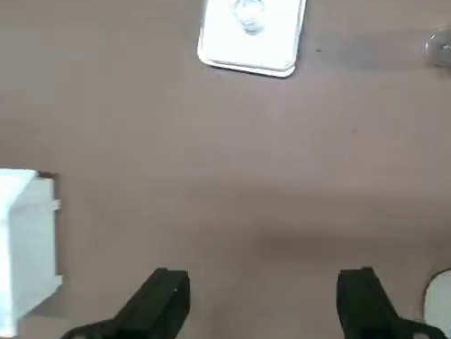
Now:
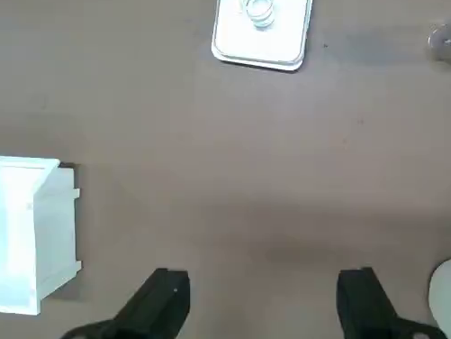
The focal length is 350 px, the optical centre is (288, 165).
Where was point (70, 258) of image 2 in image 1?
[50, 272]
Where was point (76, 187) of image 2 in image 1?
[56, 197]
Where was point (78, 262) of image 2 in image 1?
[59, 277]
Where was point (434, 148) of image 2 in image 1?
[431, 157]
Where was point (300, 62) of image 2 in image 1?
[292, 68]
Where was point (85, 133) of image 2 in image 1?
[65, 141]
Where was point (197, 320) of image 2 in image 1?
[186, 334]
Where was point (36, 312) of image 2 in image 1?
[12, 333]
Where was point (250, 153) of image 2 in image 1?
[240, 163]
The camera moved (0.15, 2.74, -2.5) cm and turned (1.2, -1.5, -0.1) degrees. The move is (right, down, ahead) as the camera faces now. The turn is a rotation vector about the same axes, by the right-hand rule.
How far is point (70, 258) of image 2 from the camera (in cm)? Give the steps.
Match in image 1: (50, 272)
Lens distortion: small
Without the rotation = (50, 272) rotated by (-1.2, 1.5, 0.1) degrees = (61, 278)
Shift in y = 278 - 258 = 20 px
Pixels from centre = 278 - 165 = 113 px
Depth = (focal length * move down - pixels from centre * move ahead) / shift = (350 * 2.74 - 113 * (-2.5)) / 20 = (959 - (-282.5)) / 20 = 1241.5 / 20 = 62.1 cm
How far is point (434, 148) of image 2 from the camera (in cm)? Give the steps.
Match in image 1: (431, 157)
Lens distortion: small
Without the rotation = (431, 157) rotated by (-1.2, 1.5, 0.1) degrees = (442, 165)
Shift in y = 165 - 148 = 17 px
Pixels from centre = 165 - 165 = 0 px
Depth = (focal length * move down - pixels from centre * move ahead) / shift = (350 * 2.74 - 0 * (-2.5)) / 17 = (959 - 0) / 17 = 959 / 17 = 56.4 cm
